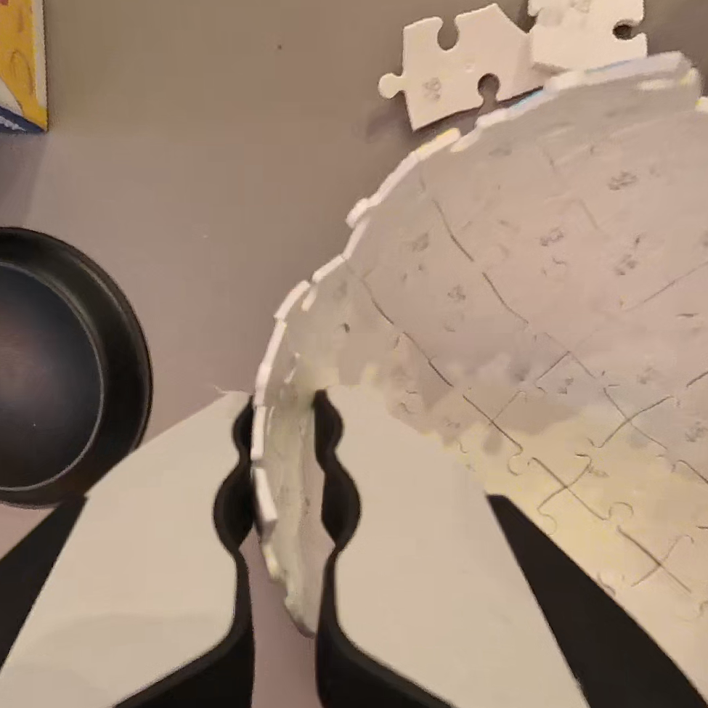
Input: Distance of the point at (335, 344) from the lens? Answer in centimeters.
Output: I'd estimate 12.7 cm.
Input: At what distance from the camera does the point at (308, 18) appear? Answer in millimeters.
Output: I'd estimate 173 mm.
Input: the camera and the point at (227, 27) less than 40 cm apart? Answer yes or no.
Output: Yes
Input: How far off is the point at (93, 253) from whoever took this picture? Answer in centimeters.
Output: Somewhere near 18.0 cm.
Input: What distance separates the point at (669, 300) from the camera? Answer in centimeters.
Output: The camera is 14.0 cm from the point at (669, 300).
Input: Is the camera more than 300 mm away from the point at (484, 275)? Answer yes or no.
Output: No
